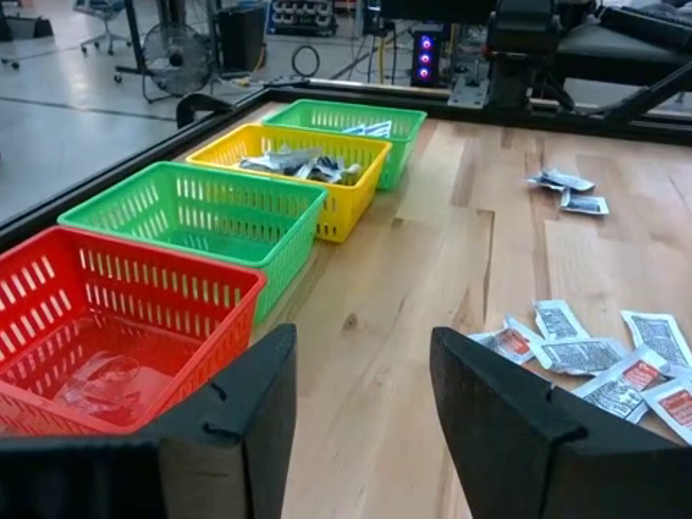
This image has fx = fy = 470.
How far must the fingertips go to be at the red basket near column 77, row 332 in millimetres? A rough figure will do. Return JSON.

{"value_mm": 268}

